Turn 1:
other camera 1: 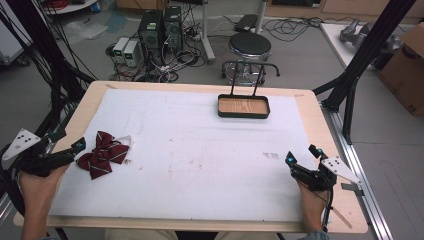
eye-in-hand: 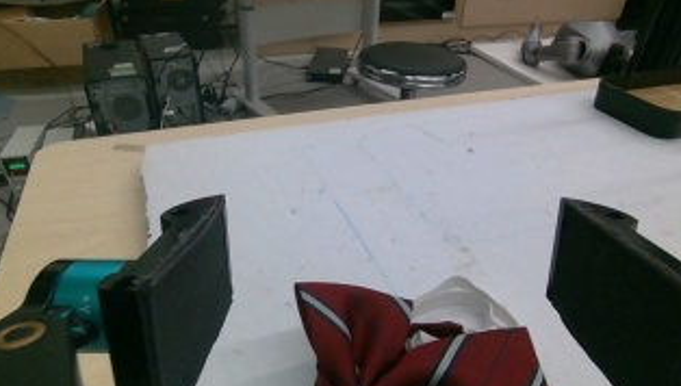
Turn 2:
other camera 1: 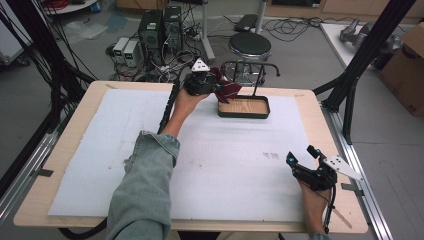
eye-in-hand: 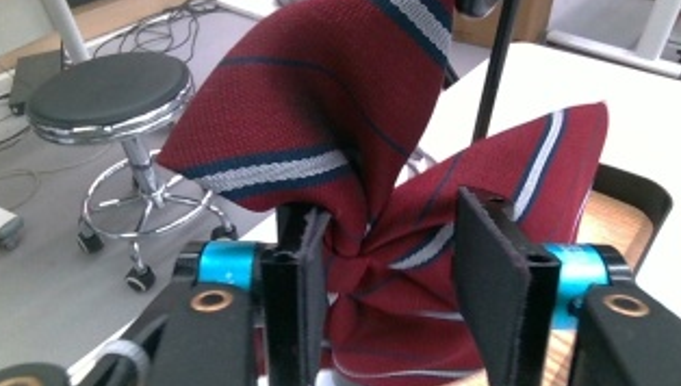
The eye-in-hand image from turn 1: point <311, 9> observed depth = 1.9 metres
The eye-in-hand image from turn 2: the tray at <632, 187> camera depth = 0.3 metres
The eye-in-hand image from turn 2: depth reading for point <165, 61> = 1.0 metres
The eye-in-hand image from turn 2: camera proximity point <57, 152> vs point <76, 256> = Point <76, 256>
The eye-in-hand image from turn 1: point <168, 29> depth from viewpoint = 2.6 metres
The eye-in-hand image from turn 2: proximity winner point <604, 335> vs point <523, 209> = Point <604, 335>
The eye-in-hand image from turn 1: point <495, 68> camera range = 2.6 metres
